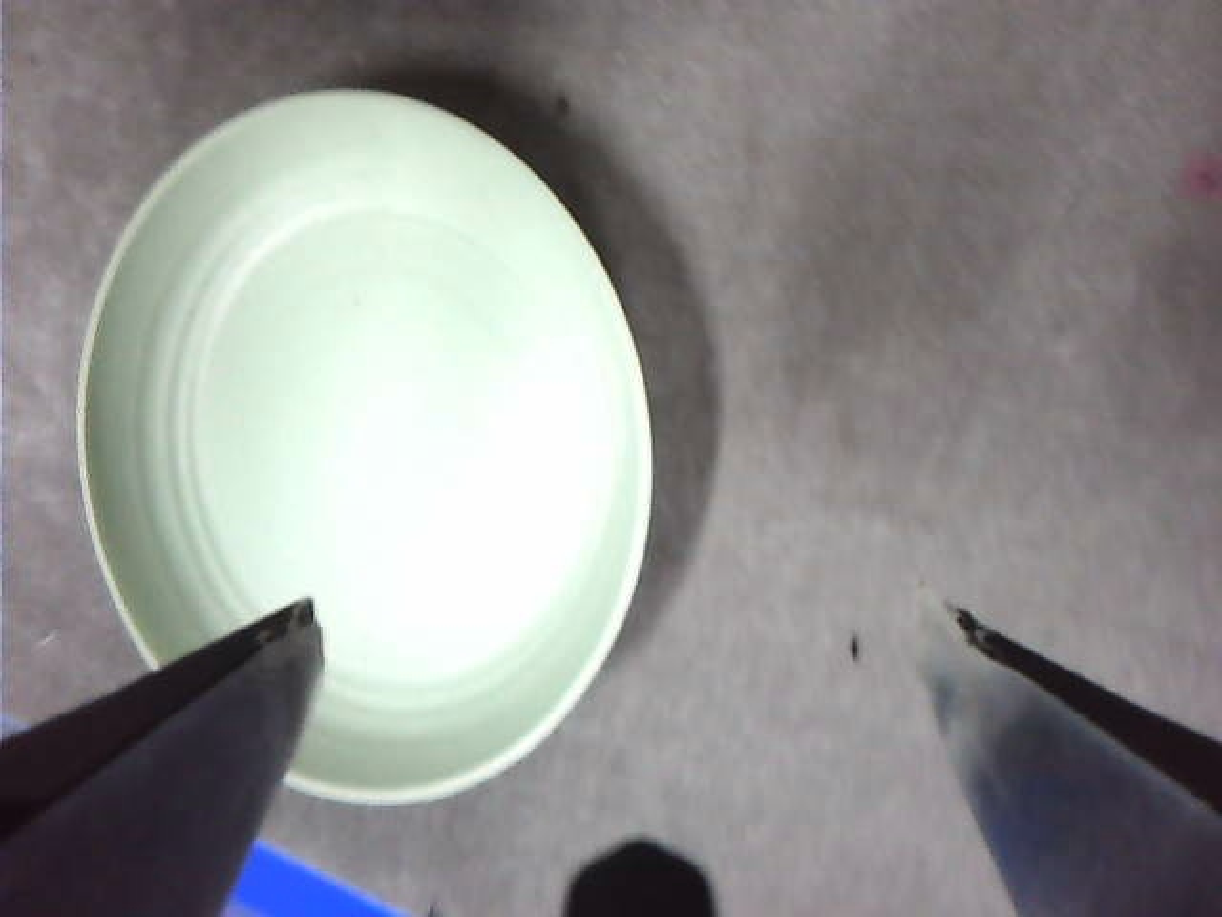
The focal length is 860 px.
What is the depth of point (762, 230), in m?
0.23
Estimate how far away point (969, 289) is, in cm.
21.0
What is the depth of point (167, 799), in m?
0.09
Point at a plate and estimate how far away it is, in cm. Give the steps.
Position in the image: (361, 440)
Opposite edges: (365, 92), (365, 805)
Size in pixels = 805 - 92 = 713 px
Actual size: about 20.4 cm
Depth = focal length * actual size / size in pixels = 860 * 20.4 / 713 = 24.6 cm
